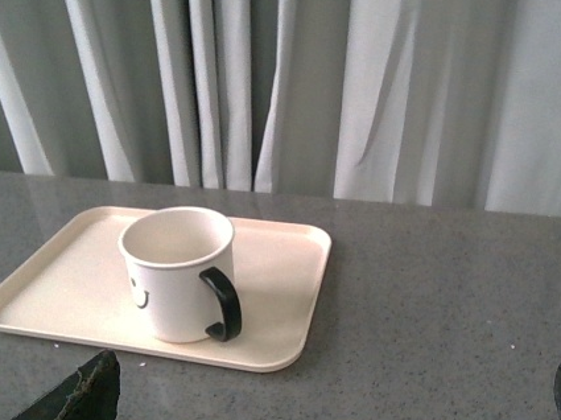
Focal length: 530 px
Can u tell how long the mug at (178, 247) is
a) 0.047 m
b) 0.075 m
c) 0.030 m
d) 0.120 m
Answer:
d
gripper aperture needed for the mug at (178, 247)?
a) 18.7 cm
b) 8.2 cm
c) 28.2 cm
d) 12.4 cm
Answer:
b
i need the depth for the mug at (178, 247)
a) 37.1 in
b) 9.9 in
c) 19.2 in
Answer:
c
